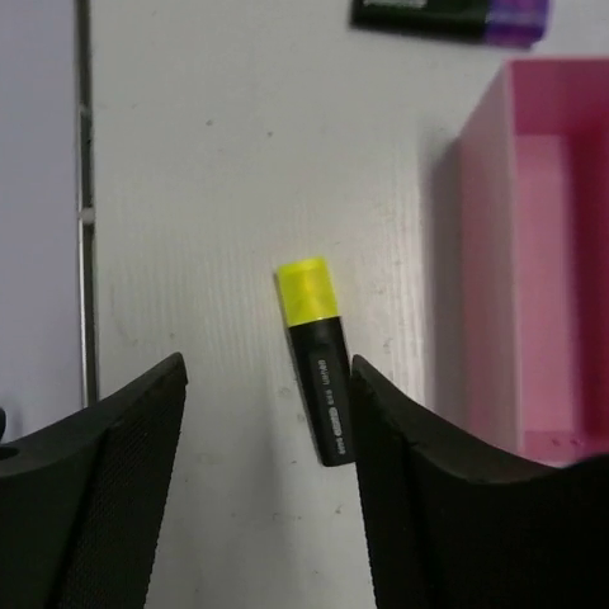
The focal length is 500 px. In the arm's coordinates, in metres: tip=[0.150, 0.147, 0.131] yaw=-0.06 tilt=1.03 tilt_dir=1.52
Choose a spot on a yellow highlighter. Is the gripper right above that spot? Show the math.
Yellow highlighter: at (305, 284)
Where the gripper would land: (278, 373)
Offset right in the picture ≈ 0.014 m
Offset up in the picture ≈ 0.045 m
Picture right, in the arm's axes = (cos(yaw), sin(yaw)) = (cos(-0.06), sin(-0.06)) = (0.998, -0.060)
Picture up, in the arm's axes = (-sin(yaw), cos(yaw)) = (0.060, 0.998)
Move = offset right * picture right + offset up * picture up = 0.014 * (0.998, -0.060) + 0.045 * (0.060, 0.998) = (0.017, 0.044) m
Target = tip + move = (0.150, 0.147) + (0.017, 0.044) = (0.167, 0.191) m
Distance to move = sqrt(0.017^2 + 0.044^2) = 0.047 m
Lined up (within 0.02 m)? 0.047 >= 0.02, so no
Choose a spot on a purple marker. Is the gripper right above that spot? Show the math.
Purple marker: at (494, 22)
Where the gripper would land: (278, 373)
Offset right in the picture ≈ 0.117 m
Offset up in the picture ≈ 0.189 m
Picture right, in the arm's axes = (cos(yaw), sin(yaw)) = (cos(-0.06), sin(-0.06)) = (0.998, -0.060)
Picture up, in the arm's axes = (-sin(yaw), cos(yaw)) = (0.060, 0.998)
Move = offset right * picture right + offset up * picture up = 0.117 * (0.998, -0.060) + 0.189 * (0.060, 0.998) = (0.128, 0.182) m
Target = tip + move = (0.150, 0.147) + (0.128, 0.182) = (0.278, 0.329) m
Distance to move = sqrt(0.128^2 + 0.182^2) = 0.223 m
Lined up (within 0.02 m)? 0.223 >= 0.02, so no
